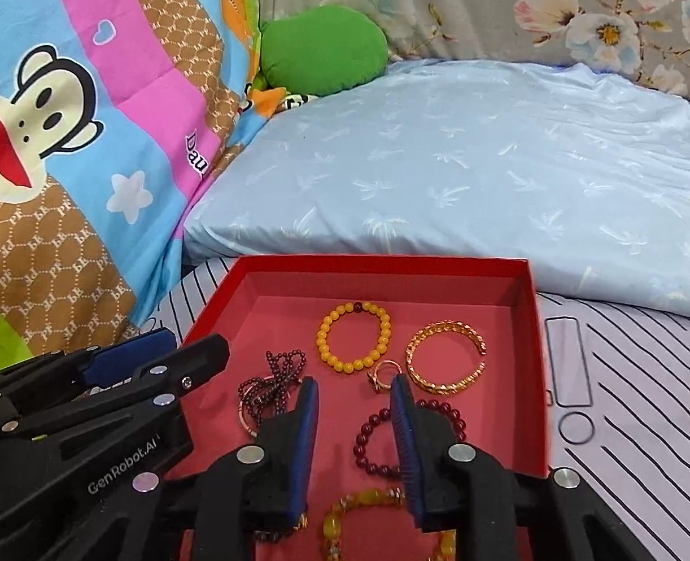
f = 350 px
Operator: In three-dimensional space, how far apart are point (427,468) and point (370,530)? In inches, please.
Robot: I get 5.0 inches.
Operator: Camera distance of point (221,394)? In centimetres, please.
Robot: 25.2 centimetres, roughly.
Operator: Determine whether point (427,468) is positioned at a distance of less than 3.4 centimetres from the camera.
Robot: No
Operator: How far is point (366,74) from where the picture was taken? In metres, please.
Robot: Somewhere near 0.782 metres.
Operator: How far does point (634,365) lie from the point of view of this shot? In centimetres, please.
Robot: Depth: 18.5 centimetres.
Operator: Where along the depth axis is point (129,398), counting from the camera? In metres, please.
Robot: Approximately 0.090 metres.
